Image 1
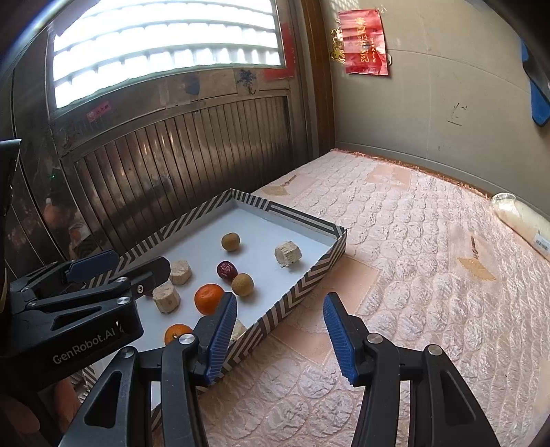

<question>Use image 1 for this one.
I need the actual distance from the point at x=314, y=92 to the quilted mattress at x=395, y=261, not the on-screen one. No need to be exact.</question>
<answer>66 centimetres</answer>
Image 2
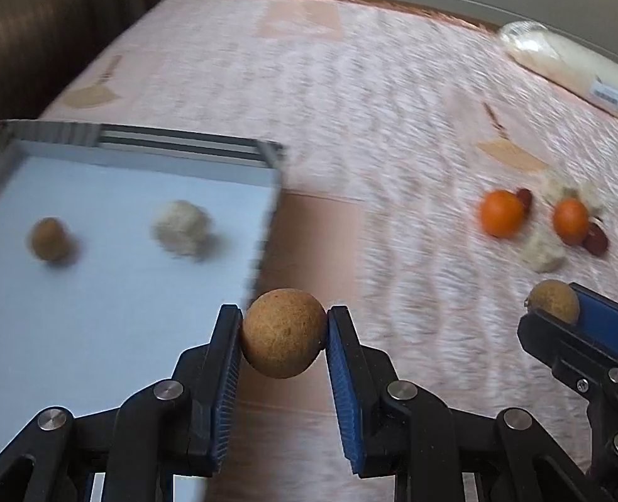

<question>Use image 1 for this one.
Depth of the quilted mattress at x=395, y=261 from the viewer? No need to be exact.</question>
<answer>24 centimetres</answer>
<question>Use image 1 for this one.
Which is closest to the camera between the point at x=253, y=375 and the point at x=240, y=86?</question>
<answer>the point at x=253, y=375</answer>
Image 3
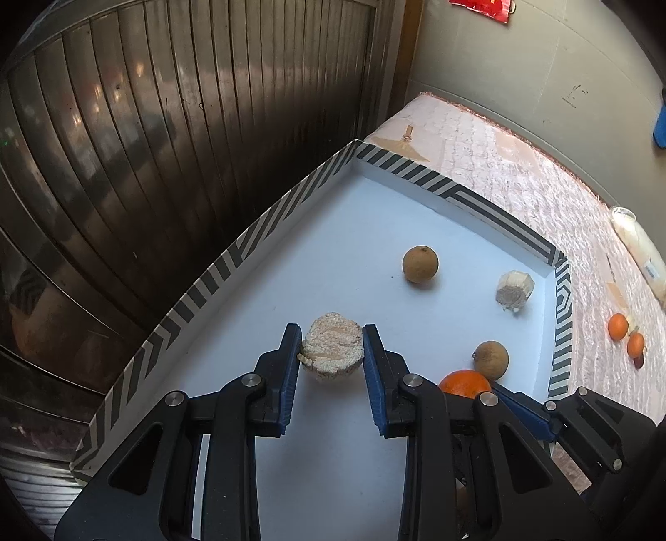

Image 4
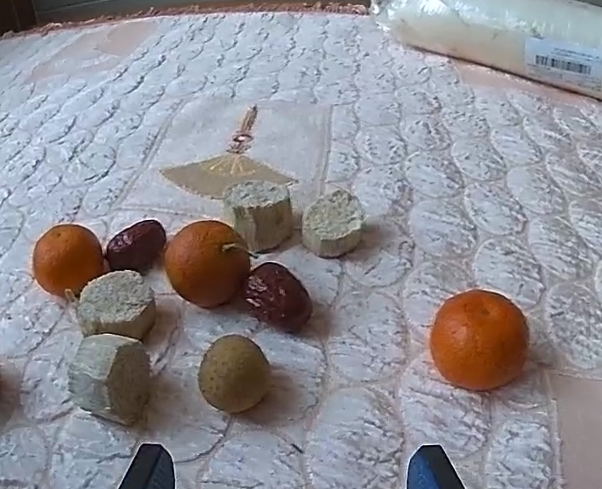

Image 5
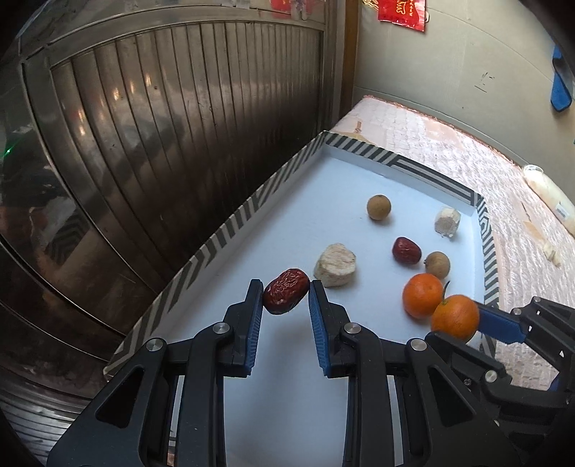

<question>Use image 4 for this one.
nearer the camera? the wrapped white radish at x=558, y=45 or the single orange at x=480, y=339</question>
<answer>the single orange</answer>
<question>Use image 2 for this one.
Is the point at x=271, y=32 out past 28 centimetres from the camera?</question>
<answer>yes</answer>
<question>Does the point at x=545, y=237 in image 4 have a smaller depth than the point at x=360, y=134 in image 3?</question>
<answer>yes</answer>
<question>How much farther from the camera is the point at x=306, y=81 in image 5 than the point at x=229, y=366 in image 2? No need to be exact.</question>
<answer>35 centimetres</answer>
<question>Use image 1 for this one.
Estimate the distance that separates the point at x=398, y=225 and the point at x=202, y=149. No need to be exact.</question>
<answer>42 centimetres</answer>
